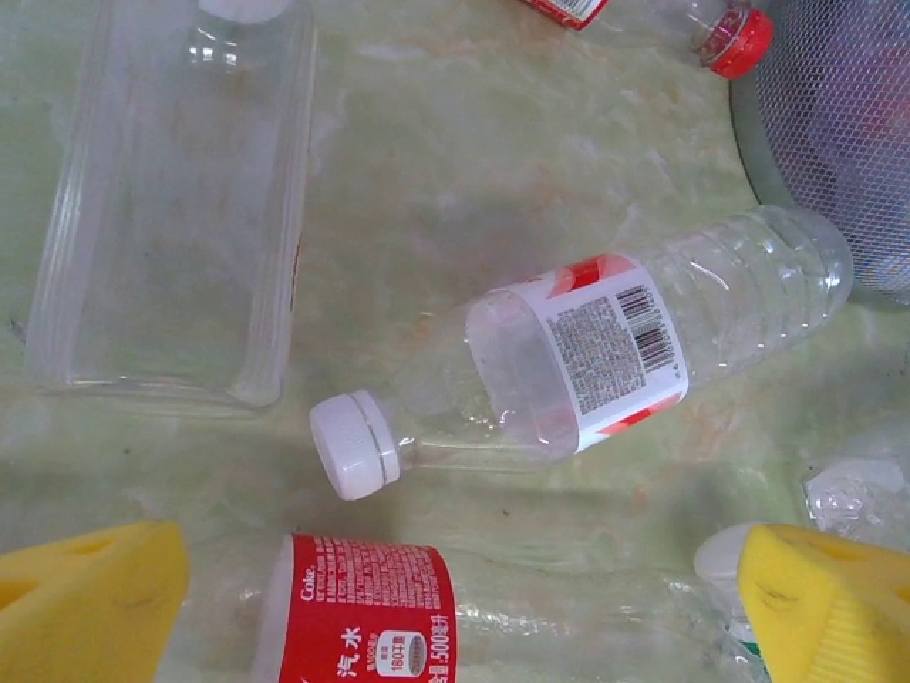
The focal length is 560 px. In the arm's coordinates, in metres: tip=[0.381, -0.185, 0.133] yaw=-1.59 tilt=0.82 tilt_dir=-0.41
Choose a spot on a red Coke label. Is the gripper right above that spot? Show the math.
Red Coke label: at (371, 618)
Going straight down, the gripper lands at: (362, 495)
Offset right in the picture ≈ 0.001 m
Offset up in the picture ≈ -0.031 m
Picture right, in the arm's axes = (cos(yaw), sin(yaw)) = (cos(-1.59), sin(-1.59)) = (-0.019, -1.000)
Picture up, in the arm's axes = (-sin(yaw), cos(yaw)) = (1.000, -0.019)
Move = offset right × picture right + offset up × picture up = 0.001 × (-0.019, -1.000) + (-0.031) × (1.000, -0.019) = (-0.031, 0.000) m
Goal = tip + move = (0.381, -0.185) + (-0.031, 0.000) = (0.350, -0.185) m
Distance to move = √((-0.031)² + 0.000²) = 0.031 m
Lined up (within 0.02 m)? 0.031 ≥ 0.02, so no
